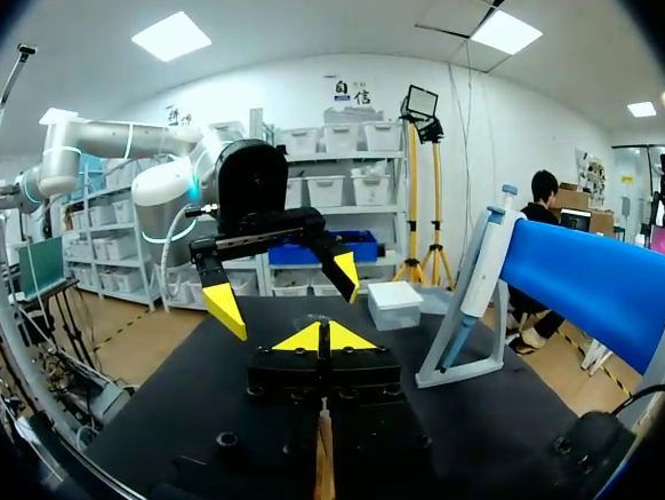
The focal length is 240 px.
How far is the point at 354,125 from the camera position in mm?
1684

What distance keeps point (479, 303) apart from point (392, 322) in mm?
300

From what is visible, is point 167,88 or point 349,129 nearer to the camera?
point 349,129

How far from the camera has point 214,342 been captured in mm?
456

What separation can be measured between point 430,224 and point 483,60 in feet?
6.87

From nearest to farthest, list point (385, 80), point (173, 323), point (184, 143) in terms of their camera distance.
point (184, 143) → point (173, 323) → point (385, 80)

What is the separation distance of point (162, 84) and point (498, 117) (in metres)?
4.08

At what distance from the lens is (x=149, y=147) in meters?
0.46

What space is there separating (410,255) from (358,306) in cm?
125.3

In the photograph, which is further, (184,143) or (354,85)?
(354,85)

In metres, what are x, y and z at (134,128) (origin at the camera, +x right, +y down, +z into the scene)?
(-0.508, -0.304, 0.401)

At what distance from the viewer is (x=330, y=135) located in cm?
171.9

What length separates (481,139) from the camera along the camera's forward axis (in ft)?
6.96

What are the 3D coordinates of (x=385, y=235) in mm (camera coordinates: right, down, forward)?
(529, -146, 2363)

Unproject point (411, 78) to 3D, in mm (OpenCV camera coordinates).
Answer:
(866, -1810, 1995)

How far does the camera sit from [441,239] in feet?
7.75

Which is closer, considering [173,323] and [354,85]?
[173,323]

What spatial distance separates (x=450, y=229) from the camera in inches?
91.97

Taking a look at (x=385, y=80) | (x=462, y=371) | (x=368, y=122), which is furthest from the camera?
(x=385, y=80)

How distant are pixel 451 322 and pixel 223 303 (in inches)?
11.42

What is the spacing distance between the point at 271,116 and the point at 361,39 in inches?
48.47

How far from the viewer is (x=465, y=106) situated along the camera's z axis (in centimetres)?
203.7

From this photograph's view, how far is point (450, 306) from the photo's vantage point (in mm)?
300
